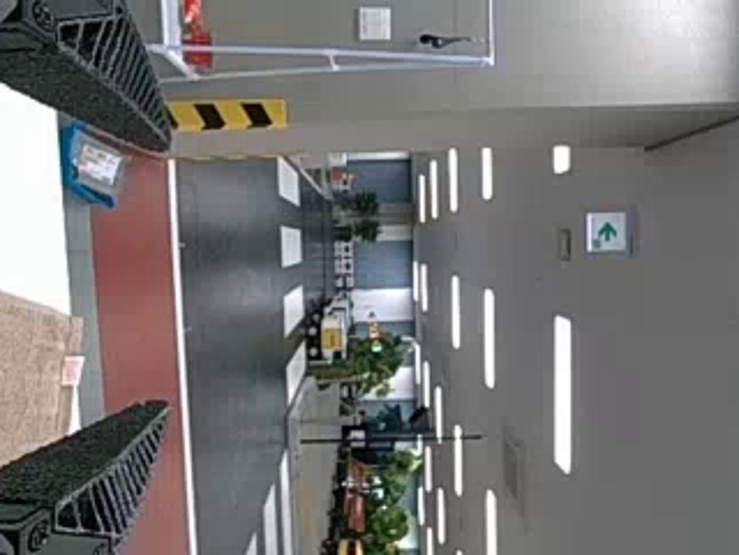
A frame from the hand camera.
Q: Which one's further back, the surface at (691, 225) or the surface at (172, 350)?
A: surface at (172, 350)
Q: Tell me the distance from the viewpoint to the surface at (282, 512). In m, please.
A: 5.93
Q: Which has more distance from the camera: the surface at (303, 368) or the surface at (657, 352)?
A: surface at (303, 368)
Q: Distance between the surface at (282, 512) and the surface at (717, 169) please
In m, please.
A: 5.58
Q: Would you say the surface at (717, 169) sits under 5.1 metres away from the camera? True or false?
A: true
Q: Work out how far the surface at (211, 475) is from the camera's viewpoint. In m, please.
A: 3.44
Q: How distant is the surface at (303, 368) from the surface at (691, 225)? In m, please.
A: 6.81
